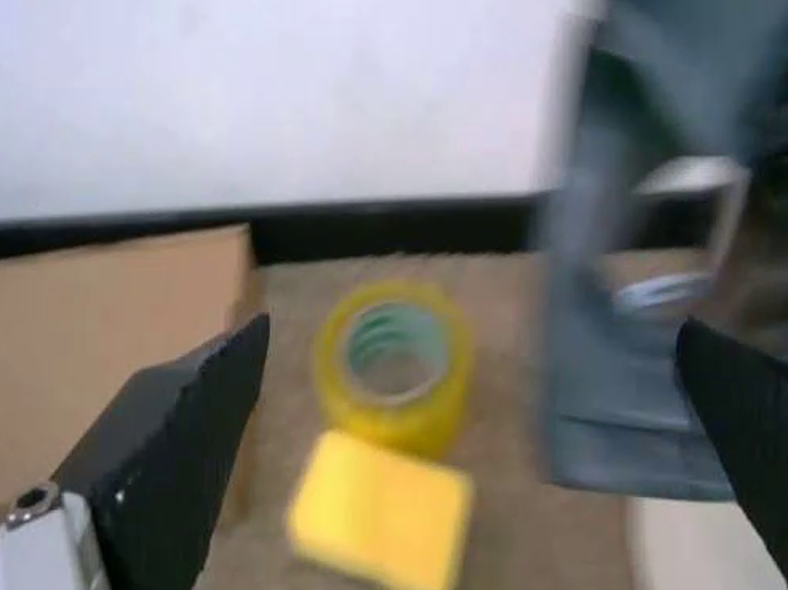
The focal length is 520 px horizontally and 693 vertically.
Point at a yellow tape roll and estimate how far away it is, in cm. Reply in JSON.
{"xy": [394, 354], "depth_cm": 45.5}
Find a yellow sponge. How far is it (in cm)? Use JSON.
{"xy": [376, 514], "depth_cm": 35.3}
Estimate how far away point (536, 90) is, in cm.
44.9
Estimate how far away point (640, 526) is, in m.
0.368
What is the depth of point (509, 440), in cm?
41.7
